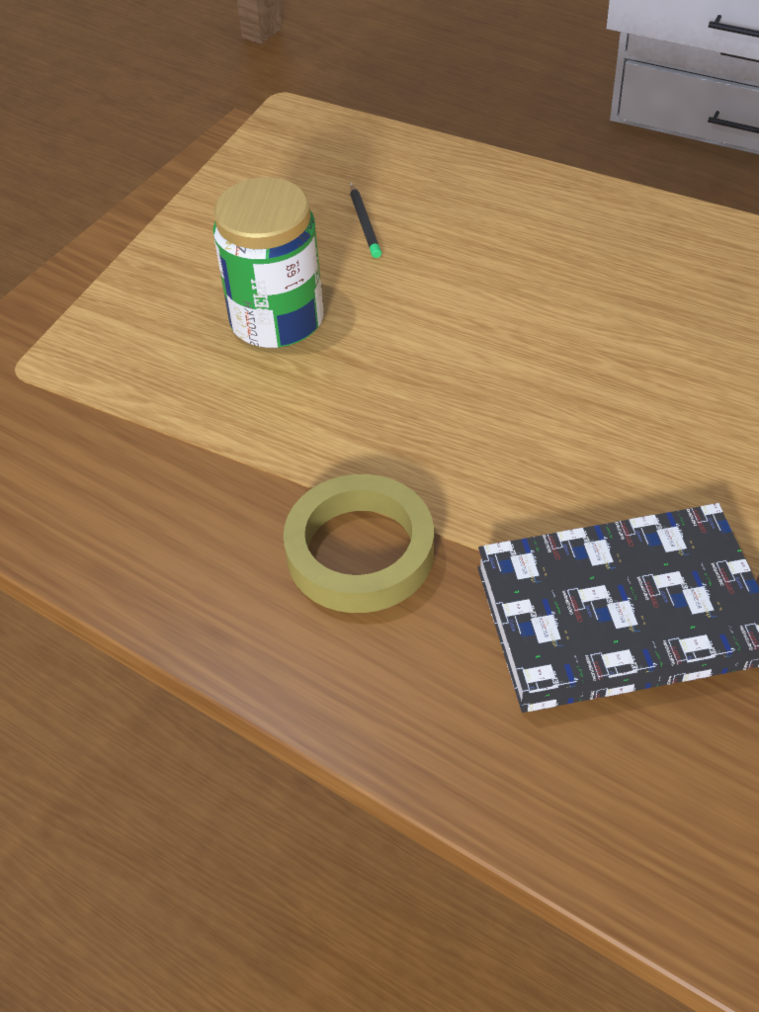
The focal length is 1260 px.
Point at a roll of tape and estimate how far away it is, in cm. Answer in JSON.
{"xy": [363, 586], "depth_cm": 85.8}
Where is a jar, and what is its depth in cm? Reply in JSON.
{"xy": [269, 262], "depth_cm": 96.5}
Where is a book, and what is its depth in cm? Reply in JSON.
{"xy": [622, 606], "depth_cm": 83.8}
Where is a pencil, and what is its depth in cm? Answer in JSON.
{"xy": [365, 222], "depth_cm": 112.7}
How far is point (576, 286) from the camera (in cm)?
107.6
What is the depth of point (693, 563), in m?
0.858
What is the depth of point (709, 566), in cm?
85.6
